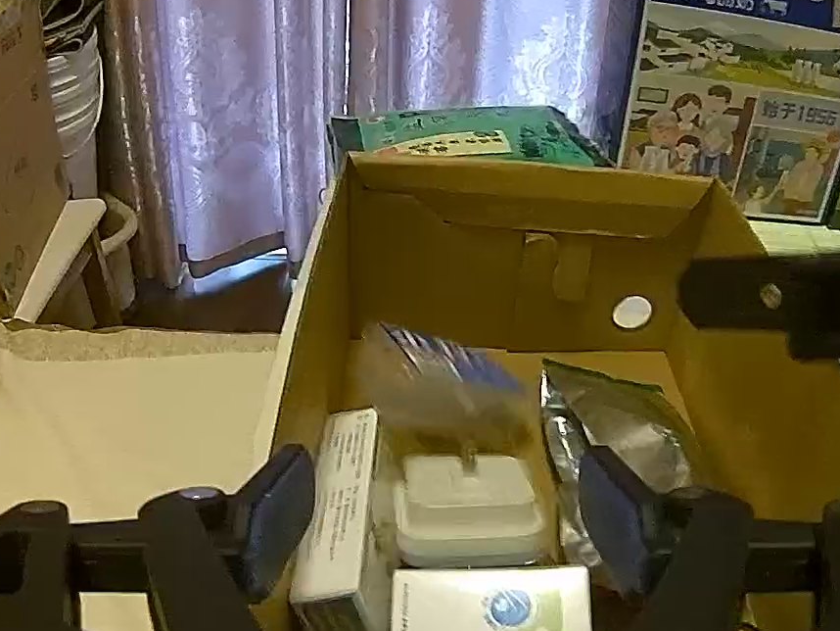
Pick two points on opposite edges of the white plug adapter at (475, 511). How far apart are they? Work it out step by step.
True size ≈ 6.5 cm
Endpoints: (395, 511), (541, 511)
Apparent size = 541 - 395 = 146 px
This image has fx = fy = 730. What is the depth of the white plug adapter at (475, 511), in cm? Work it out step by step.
Depth = focal length * true size / apparent size = 730 * 6.5 / 146 = 32.5 cm
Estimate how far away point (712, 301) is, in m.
0.18
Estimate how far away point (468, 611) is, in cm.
23.8
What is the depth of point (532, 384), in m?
0.43
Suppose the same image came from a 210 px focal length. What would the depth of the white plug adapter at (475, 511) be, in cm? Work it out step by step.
Depth = focal length * true size / apparent size = 210 * 6.5 / 146 = 9.3 cm
